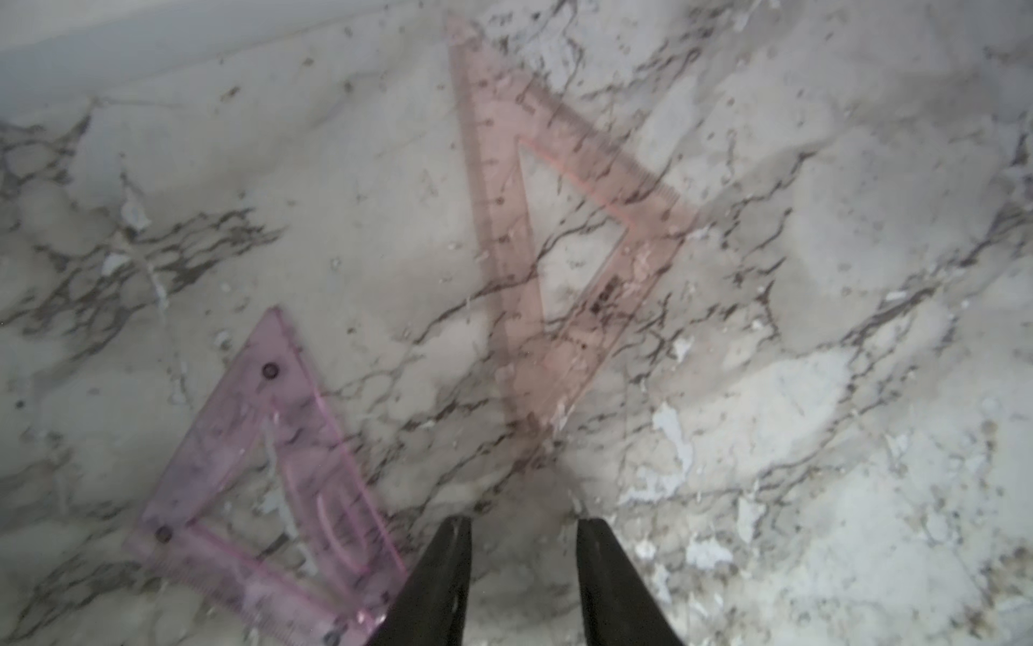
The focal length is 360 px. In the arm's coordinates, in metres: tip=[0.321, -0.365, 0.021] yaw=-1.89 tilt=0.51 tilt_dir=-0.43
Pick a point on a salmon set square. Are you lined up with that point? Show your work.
Salmon set square: pixel (491, 195)
Spot straight below the gripper: (519, 524)
Offset right in the picture ≈ -0.008 m
Offset up in the picture ≈ 0.086 m
Picture right, in the arm's axes = (cos(yaw), sin(yaw)) = (cos(-1.89), sin(-1.89)) = (-0.314, -0.949)
Picture up, in the arm's axes = (-sin(yaw), cos(yaw)) = (0.949, -0.314)
Move = offset right × picture right + offset up × picture up = -0.008 × (-0.314, -0.949) + 0.086 × (0.949, -0.314) = (0.084, -0.019) m
Target = tip + move = (0.321, -0.365) + (0.084, -0.019) = (0.405, -0.384) m
Length of the move = √(0.084² + (-0.019)²) = 0.086 m
Lined up (within 0.02 m)? 0.086 ≥ 0.02, so no
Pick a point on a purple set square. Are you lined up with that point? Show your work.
Purple set square: pixel (330, 504)
Spot straight below the gripper: (519, 524)
Offset right in the picture ≈ -0.052 m
Offset up in the picture ≈ 0.006 m
Picture right, in the arm's axes = (cos(yaw), sin(yaw)) = (cos(-1.89), sin(-1.89)) = (-0.314, -0.949)
Picture up, in the arm's axes = (-sin(yaw), cos(yaw)) = (0.949, -0.314)
Move = offset right × picture right + offset up × picture up = -0.052 × (-0.314, -0.949) + 0.006 × (0.949, -0.314) = (0.022, 0.047) m
Target = tip + move = (0.321, -0.365) + (0.022, 0.047) = (0.343, -0.318) m
Length of the move = √(0.022² + 0.047²) = 0.052 m
Lined up (within 0.02 m)? 0.052 ≥ 0.02, so no
